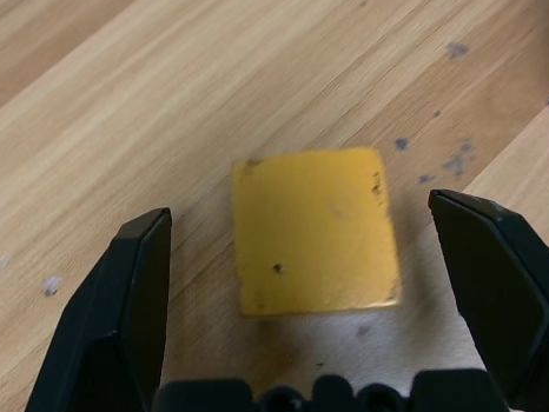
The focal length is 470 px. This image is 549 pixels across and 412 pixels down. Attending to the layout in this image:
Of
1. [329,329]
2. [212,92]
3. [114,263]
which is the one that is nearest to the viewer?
[114,263]

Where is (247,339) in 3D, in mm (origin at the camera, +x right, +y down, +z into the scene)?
(-8, 41, 145)

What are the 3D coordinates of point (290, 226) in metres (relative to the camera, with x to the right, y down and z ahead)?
(0.004, 0.005, 0.114)

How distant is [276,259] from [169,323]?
0.053 metres

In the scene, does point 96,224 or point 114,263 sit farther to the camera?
point 96,224

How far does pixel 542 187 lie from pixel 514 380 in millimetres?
87

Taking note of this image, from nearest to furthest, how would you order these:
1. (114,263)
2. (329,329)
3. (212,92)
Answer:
(114,263) → (329,329) → (212,92)

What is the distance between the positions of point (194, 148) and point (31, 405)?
107 millimetres

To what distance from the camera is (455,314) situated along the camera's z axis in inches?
5.75

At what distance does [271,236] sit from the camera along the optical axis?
0.373 feet

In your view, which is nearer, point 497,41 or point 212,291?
point 212,291

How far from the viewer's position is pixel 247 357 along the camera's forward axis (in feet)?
0.470

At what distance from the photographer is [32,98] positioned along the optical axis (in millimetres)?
168

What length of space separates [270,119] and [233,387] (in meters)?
0.115

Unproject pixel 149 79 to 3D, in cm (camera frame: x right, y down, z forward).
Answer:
(-4.7, -4.7, 17.0)

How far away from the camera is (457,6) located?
17.5 centimetres

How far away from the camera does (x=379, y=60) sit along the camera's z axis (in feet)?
0.557

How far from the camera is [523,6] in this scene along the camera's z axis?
17.4 centimetres

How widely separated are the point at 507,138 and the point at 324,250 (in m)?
0.089

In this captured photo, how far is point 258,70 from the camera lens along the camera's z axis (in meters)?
0.170

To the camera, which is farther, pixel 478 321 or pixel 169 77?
pixel 169 77

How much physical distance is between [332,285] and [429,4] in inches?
4.83

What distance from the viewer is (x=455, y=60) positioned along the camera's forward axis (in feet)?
0.554
